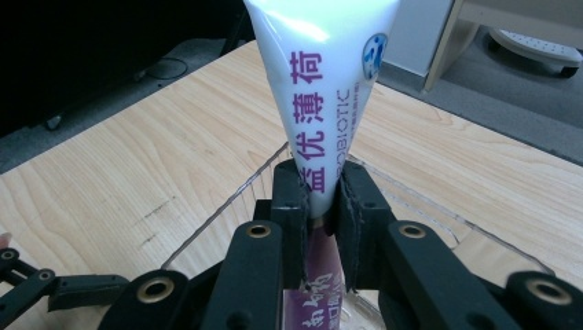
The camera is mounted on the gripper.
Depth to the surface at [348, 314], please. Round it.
20 centimetres.
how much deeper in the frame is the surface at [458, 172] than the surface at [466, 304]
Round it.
22 centimetres.
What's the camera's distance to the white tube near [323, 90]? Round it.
7 centimetres.
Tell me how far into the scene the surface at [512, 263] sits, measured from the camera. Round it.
22 centimetres.
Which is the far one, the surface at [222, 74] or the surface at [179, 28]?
The surface at [179, 28].
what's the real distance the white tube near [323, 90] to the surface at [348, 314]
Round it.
18 centimetres.
